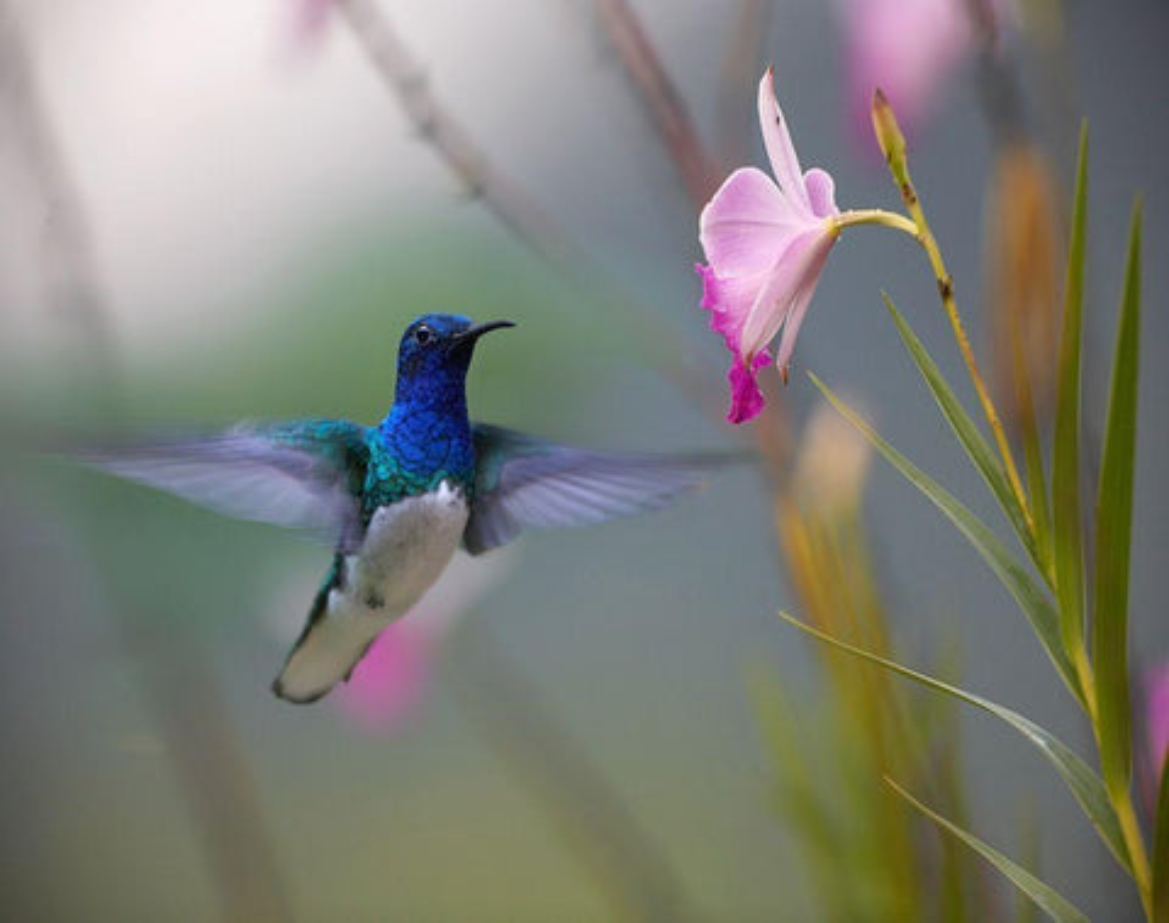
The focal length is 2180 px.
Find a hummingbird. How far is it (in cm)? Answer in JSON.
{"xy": [398, 490], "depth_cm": 45.3}
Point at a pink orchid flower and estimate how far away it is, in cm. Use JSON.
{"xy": [765, 254], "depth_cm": 38.7}
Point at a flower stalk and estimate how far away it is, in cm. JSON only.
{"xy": [941, 276], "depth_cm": 36.7}
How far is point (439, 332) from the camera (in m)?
0.435
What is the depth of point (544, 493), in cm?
48.3
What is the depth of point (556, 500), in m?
0.480
